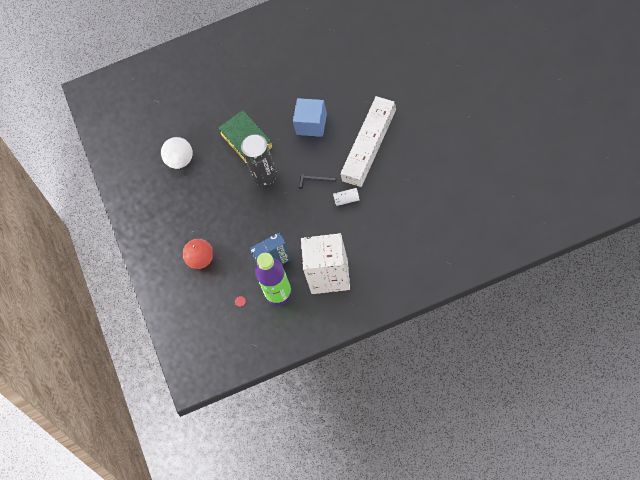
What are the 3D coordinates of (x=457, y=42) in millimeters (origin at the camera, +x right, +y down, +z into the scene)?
(302, -434, 2571)

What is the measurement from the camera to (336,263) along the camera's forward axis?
2242 millimetres

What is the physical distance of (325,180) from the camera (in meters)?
2.459

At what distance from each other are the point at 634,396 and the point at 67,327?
4.400ft

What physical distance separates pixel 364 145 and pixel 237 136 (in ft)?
0.907

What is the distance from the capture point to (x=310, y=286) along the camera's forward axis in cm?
232.1

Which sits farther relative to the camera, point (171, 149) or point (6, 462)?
point (6, 462)

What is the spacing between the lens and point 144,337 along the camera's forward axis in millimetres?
3033

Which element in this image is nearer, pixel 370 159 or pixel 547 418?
pixel 370 159

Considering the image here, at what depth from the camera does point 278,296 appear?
2317mm

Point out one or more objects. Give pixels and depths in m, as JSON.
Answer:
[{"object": "cube", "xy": [309, 117], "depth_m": 2.469}, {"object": "can", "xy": [259, 159], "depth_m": 2.374}]

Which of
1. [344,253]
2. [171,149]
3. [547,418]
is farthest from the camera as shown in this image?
[547,418]

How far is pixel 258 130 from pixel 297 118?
9.3 centimetres

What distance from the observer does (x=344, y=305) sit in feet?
7.670

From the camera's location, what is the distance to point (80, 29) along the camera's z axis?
3.490 m

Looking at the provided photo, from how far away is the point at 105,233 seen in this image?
3.180m

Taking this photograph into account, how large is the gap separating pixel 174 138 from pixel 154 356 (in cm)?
74.1

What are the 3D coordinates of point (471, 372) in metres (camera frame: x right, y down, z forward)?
(0.373, 0.326, 2.880)
